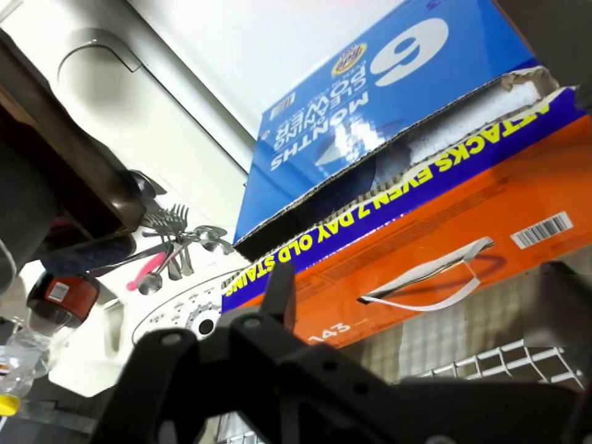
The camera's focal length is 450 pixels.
Going by depth from the camera, is point [66, 414] the nearer one relative to point [125, 67]? Reply YES or NO.
NO
camera to point [408, 93] distance pls
Roughly is fine.
348 millimeters
For this photo, is point [352, 232] or point [1, 111] closer to the camera?
Point [352, 232]
Need depth of point [587, 20] from the camera. Roughly is fine.
475 millimeters
